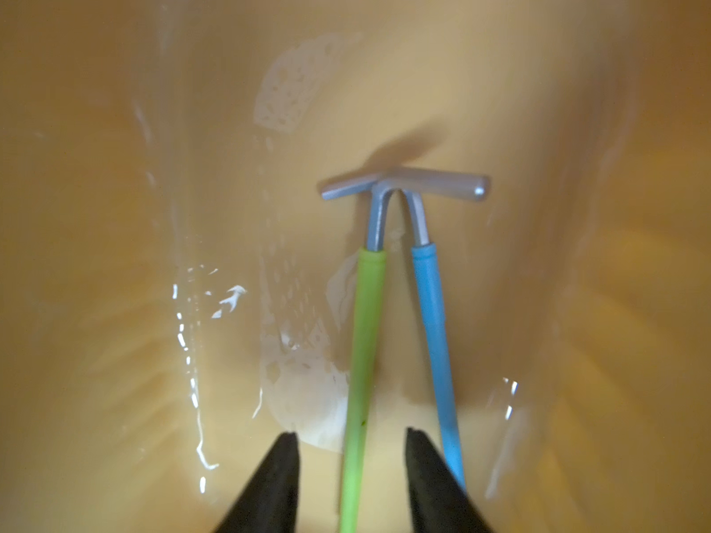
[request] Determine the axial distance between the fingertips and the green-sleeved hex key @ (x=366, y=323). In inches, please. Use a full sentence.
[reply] The along-axis distance from the fingertips to the green-sleeved hex key @ (x=366, y=323) works out to 0.7 inches.
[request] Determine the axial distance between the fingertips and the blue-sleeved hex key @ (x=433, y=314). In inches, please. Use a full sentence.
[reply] The along-axis distance from the fingertips to the blue-sleeved hex key @ (x=433, y=314) works out to 0.5 inches.
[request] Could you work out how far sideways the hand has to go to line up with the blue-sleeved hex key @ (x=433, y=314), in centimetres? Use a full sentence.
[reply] With respect to the gripper tips, the lateral displacement of the blue-sleeved hex key @ (x=433, y=314) is 2.4 centimetres right.
